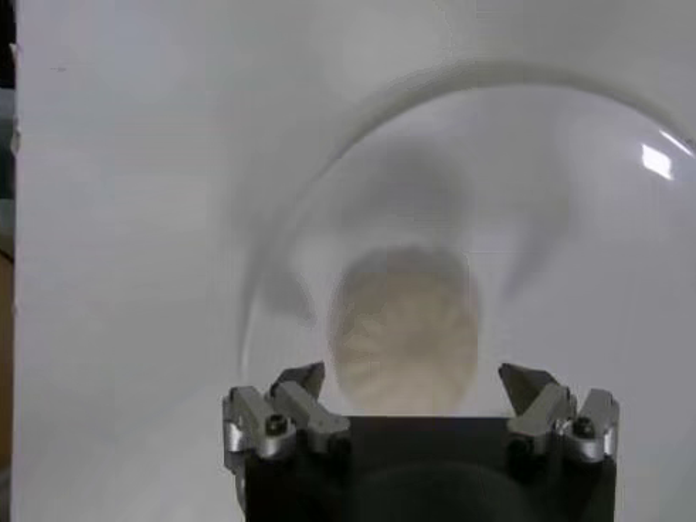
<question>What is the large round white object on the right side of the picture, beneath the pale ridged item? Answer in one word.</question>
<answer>Plate</answer>
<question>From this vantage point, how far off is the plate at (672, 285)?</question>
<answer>27.7 centimetres</answer>
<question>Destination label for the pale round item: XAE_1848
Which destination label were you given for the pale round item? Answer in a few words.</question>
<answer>XAE_1848</answer>
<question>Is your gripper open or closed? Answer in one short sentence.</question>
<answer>My gripper is open.</answer>
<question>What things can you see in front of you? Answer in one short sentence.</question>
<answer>I can see a pale round ridged item, a white plate, a white tabletop and my gripper.</answer>
